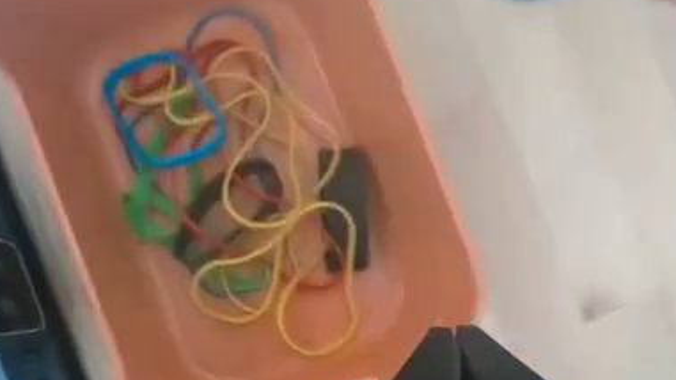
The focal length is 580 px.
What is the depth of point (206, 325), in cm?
26.8
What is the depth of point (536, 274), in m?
0.299
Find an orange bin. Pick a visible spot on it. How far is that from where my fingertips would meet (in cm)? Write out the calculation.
Where the fingertips would meet: pixel (438, 365), depth ≈ 10.9 cm
Orange bin: pixel (59, 13), depth ≈ 23.4 cm
Forward = object depth - fingertip depth = 23.4 - 10.9 = 12.5 cm
Right of the fingertips ≈ -14.2 cm
Down from the fingertips ≈ -12.1 cm
Total distance = sqrt(forward^2 + right^2 + down^2) = sqrt(12.5^2 + (-14.2)^2 + (-12.1)^2) = 22.5 cm
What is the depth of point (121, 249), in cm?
25.5
